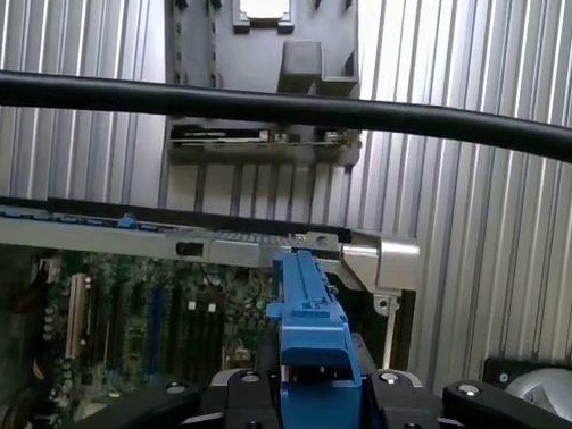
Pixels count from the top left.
Range to the surface at (535, 383) in cm? -> About 49.9cm
Please report the distance between the lens and the surface at (465, 190). Report lengths in cm. -> About 50.8cm
The surface at (475, 208) from the surface at (237, 218), distance in cm? -> About 26.8cm
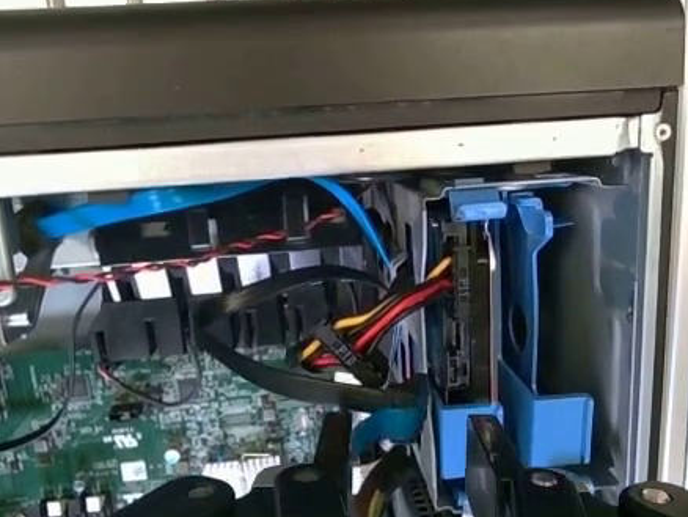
Range to the surface at (622, 38) in cm? -> About 17.3cm
Please report the distance between the lens and the surface at (76, 11). Report lengths in cm. -> About 16.9cm
The surface at (186, 371) from the surface at (464, 44), distance in cm? -> About 24.6cm
